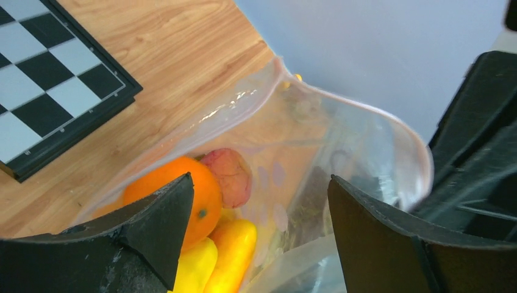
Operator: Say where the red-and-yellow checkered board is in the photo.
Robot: Top left, but it's black and white.
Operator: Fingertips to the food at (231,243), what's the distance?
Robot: about 14.8 cm
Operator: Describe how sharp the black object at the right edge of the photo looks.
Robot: Blurry and out of focus.
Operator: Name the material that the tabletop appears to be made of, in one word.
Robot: Wood
